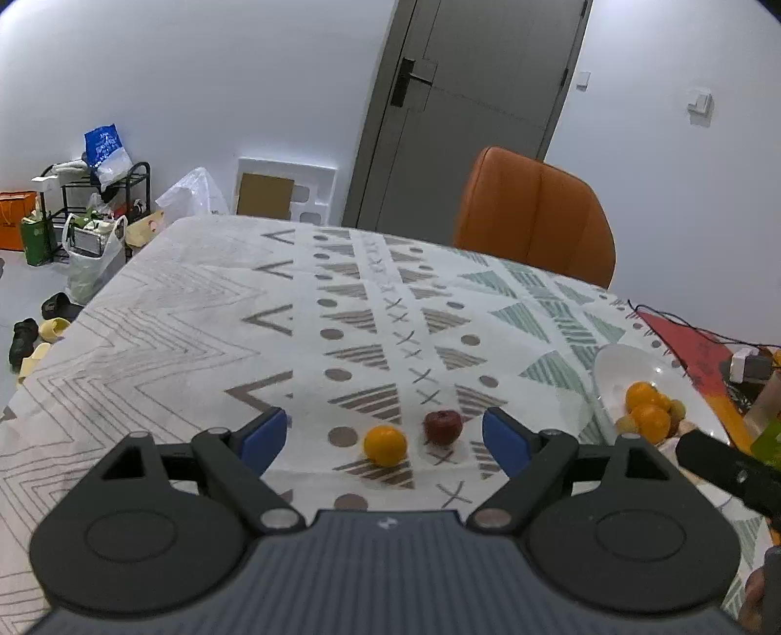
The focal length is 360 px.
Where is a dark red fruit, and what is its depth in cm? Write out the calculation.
Location: (443, 426)
Opposite edges: (425, 431), (463, 424)
Apparent span = √((463 - 425)² + (431 - 424)²) = 39 px
Physical span ≈ 2.5 cm
Depth = focal length · physical span / apparent span = 360 · 2.5 / 39 = 23.1 cm
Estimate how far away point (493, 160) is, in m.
0.674
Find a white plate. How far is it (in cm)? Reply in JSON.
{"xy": [619, 365], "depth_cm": 31.6}
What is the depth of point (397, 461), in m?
0.200
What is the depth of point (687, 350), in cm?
49.7
